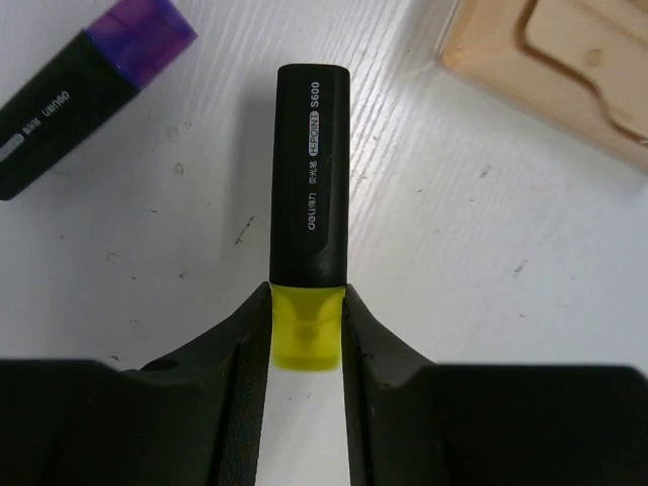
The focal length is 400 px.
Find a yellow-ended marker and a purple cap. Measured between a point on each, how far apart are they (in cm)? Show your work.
Yellow-ended marker: at (309, 245), depth ≈ 13.4 cm
Purple cap: at (140, 35), depth ≈ 14.7 cm
Offset across the image ≈ 10.1 cm
Depth offset = 14.7 − 13.4 = 1.3 cm
Straight-line distance = √(offset across the image² + depth offset²) = √(10.1² + 1.3²) = 10.2 cm
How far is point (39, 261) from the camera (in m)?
0.178
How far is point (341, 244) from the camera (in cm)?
13.8
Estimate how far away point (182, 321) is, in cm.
19.8
